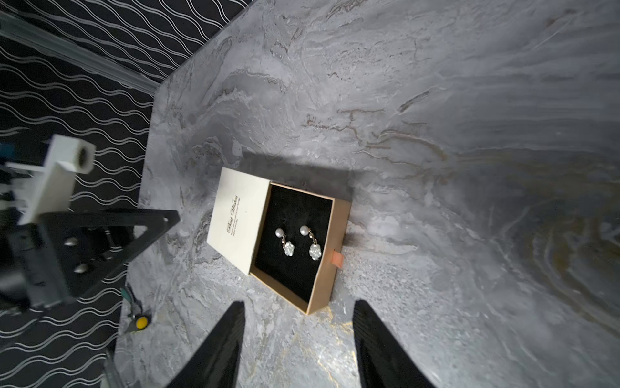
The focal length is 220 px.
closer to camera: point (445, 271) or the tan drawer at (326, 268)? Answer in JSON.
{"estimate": "point (445, 271)"}

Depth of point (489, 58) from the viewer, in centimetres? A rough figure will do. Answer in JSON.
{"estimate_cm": 14}

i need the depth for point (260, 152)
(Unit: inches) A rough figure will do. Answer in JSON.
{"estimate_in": 11}

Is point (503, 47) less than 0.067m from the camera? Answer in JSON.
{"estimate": false}

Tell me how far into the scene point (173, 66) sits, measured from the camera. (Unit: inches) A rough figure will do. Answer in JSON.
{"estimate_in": 23}

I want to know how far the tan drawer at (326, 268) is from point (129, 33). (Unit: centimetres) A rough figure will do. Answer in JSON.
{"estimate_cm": 65}

